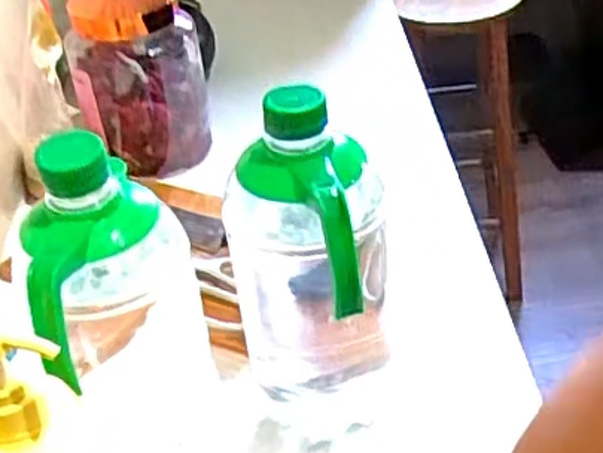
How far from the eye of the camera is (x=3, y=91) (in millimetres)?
1010

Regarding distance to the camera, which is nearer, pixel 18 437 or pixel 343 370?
pixel 18 437

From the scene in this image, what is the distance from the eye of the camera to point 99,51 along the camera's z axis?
3.351 feet

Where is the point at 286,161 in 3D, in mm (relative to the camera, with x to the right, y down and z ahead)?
(-10, -43, 574)

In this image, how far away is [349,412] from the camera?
72.4cm

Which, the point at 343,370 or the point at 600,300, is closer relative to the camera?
the point at 343,370

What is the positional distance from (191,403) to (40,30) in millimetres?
470

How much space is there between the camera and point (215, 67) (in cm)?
124.9

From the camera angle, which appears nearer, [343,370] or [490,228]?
[343,370]

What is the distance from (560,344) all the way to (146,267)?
145.4cm

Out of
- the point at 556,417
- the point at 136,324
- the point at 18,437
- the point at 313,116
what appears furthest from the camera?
the point at 136,324

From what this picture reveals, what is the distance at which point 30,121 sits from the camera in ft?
3.43

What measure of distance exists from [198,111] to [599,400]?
0.85m

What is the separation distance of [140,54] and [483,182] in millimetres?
1649

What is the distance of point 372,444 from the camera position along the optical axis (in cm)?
73.2

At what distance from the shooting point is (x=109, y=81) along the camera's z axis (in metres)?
1.04

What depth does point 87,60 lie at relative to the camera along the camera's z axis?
1027 mm

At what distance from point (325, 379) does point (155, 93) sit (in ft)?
1.73

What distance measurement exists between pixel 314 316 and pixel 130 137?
18.28 inches

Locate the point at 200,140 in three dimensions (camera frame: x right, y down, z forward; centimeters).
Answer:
(-12.7, -10.7, 108.8)

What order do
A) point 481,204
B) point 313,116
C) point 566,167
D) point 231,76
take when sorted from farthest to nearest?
point 566,167 → point 481,204 → point 231,76 → point 313,116

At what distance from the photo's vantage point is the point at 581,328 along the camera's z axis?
1869 mm

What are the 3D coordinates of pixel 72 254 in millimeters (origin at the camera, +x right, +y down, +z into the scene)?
(-136, 16, 518)
